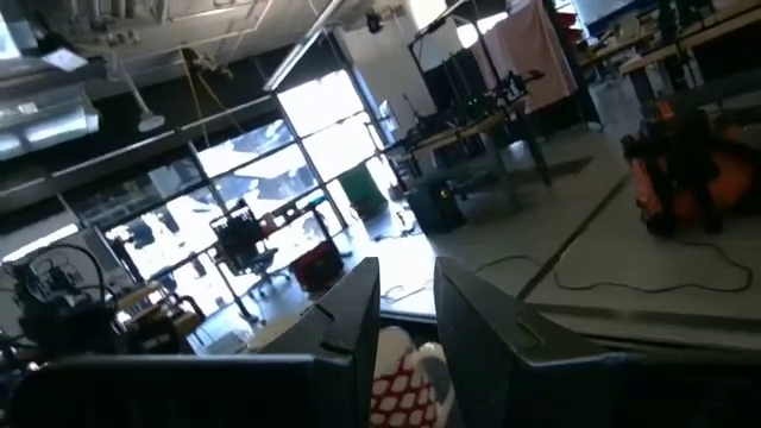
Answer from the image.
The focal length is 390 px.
tool tip to the pink-patterned mug at pixel (x=404, y=381) along axis - 0.17 m
Up/down to aim the gripper at the pink-patterned mug at pixel (x=404, y=381) (camera frame) - down
